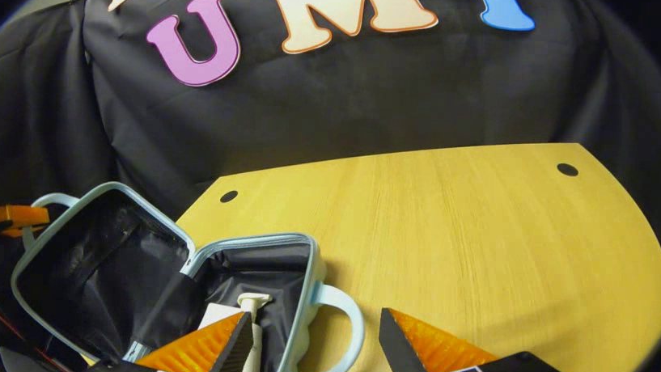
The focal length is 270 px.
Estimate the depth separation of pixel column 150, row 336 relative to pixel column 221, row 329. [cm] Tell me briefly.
Pixel column 150, row 336 sits deeper in the scene than pixel column 221, row 329, by 11.4 centimeters.
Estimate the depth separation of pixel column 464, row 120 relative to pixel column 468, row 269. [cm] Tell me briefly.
Pixel column 464, row 120 sits deeper in the scene than pixel column 468, row 269, by 31.0 centimeters.
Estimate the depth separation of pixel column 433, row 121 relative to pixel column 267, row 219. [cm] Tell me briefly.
Pixel column 433, row 121 sits deeper in the scene than pixel column 267, row 219, by 8.7 centimeters.
